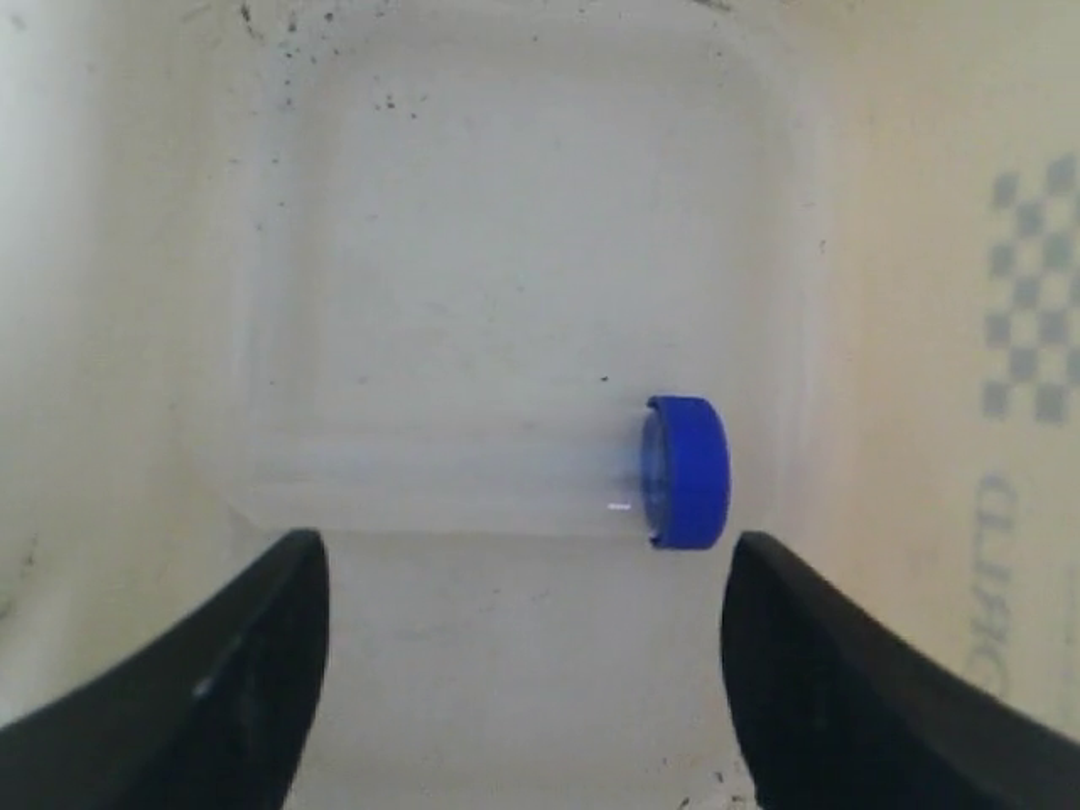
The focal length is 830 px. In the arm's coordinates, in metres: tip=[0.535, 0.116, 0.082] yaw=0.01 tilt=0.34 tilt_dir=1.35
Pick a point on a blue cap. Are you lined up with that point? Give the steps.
Blue cap: at (684, 442)
Where the gripper would land: (503, 496)
Gap right in the image ≈ 0.038 m
Gap up in the image ≈ 0.016 m
Image right, in the arm's axes = (cos(yaw), sin(yaw)) = (cos(0.01), sin(0.01)) = (1.000, 0.010)
Image up, in the arm's axes = (-sin(yaw), cos(yaw)) = (-0.010, 1.000)
Move = gap right × image right + gap up × image up = 0.038 × (1.000, 0.010) + 0.016 × (-0.010, 1.000) = (0.038, 0.016) m
Target = tip + move = (0.535, 0.116) + (0.038, 0.016) = (0.573, 0.132) m
Distance to move = √(0.038² + 0.016²) = 0.041 m
Lined up (within 0.02 m)? 0.041 ≥ 0.02, so no
